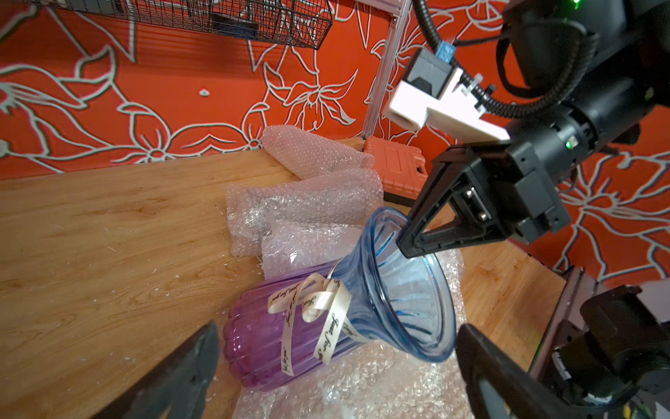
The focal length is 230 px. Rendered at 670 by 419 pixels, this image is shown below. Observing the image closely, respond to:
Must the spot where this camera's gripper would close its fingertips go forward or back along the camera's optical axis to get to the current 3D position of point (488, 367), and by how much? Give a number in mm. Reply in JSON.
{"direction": "back", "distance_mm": 20}

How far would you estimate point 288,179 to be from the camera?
573mm

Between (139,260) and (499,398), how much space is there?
43.5 cm

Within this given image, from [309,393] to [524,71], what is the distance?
35.2cm

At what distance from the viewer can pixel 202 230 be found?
0.407 m

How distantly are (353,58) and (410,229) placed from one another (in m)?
0.713

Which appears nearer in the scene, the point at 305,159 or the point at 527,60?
the point at 527,60

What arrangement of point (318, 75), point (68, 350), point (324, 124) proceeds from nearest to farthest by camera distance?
point (68, 350) < point (318, 75) < point (324, 124)

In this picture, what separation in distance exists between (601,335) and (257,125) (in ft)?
2.503

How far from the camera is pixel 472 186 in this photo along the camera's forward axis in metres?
0.169

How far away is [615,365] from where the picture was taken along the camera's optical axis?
0.279 metres

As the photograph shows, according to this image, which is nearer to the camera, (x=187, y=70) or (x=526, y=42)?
(x=526, y=42)

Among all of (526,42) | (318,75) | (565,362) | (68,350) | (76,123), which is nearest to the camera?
(526,42)

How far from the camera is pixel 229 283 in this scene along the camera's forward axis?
1.128ft

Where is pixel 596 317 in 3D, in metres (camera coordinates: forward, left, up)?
(0.300, -0.330, -0.138)

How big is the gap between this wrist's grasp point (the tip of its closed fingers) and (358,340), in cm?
9.3

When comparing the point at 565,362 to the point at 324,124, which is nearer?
the point at 565,362

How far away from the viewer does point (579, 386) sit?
0.320 m

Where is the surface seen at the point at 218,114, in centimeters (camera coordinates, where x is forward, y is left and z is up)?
(58.6, 30.0, 20.8)

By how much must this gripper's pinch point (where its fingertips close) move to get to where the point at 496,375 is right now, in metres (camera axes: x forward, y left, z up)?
(-0.023, -0.048, 0.001)

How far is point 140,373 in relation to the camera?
249 millimetres

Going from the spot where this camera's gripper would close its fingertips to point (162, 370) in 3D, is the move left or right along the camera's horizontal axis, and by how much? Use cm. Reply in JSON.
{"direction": "left", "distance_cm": 5.3}

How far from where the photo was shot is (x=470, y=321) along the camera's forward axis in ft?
1.237

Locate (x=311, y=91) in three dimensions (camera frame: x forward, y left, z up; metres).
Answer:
(0.716, 0.084, 0.317)

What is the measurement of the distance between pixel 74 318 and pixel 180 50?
46.8 centimetres

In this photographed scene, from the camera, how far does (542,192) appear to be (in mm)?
147

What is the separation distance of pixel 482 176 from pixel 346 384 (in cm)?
26.2
